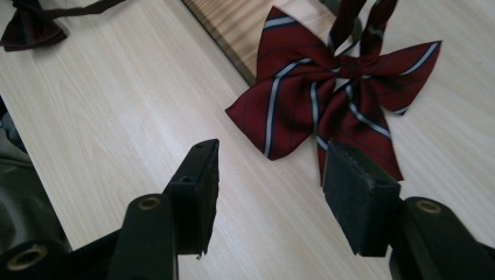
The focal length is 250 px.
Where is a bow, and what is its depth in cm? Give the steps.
Pixel: (293, 105)
Endpoints: (258, 58), (410, 103)
Size in pixels = sqrt((410 - 258)^2 + (103 - 58)^2) = 159 px
True size ≈ 12.5 cm
Distance = focal length * true size / size in pixels = 250 * 12.5 / 159 = 19.7 cm
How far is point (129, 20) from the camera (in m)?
0.268
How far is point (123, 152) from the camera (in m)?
0.248
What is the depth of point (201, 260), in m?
0.222
